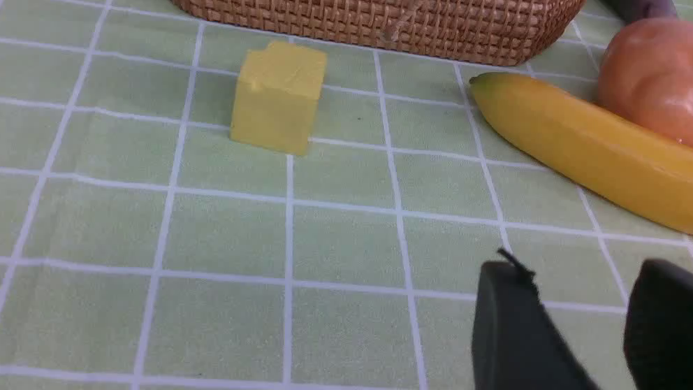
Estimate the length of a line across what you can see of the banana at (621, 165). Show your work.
Real size ~ 3.8 cm
Endpoints: (609, 200), (636, 125)
Apparent size = sqrt((636 - 609)**2 + (200 - 125)**2) = 80 px
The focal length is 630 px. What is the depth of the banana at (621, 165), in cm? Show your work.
Distance = focal length * real size / apparent size = 630 * 3.8 / 80 = 29.9 cm
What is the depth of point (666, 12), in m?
0.412
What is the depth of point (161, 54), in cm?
31.4
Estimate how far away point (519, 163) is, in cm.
33.2
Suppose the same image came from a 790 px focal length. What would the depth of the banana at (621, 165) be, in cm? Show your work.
Distance = focal length * real size / apparent size = 790 * 3.8 / 80 = 37.5 cm
